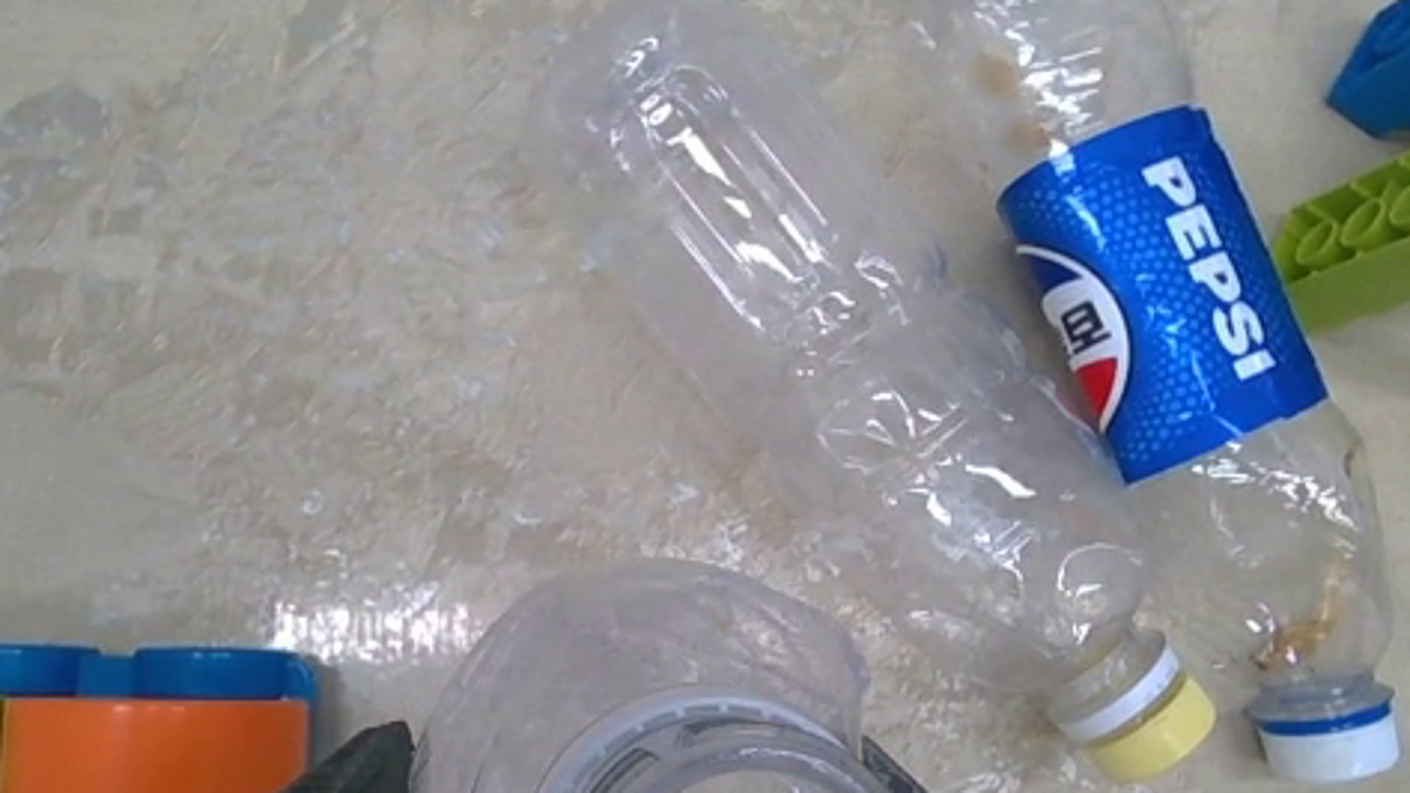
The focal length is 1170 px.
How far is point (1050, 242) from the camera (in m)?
0.268
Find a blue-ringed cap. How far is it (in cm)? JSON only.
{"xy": [1325, 731], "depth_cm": 27.7}
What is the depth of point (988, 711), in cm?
30.1
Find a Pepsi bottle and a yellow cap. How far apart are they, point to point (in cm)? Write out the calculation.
Pepsi bottle: pixel (1155, 290), depth ~ 26.0 cm
Yellow cap: pixel (1155, 734), depth ~ 25.7 cm
Gap across the image ~ 9.9 cm
Depth gap = 26.0 - 25.7 = 0.3 cm
Distance = sqrt(gap across the image**2 + depth gap**2) = sqrt(9.9**2 + 0.3**2) = 9.9 cm
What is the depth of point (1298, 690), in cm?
29.0
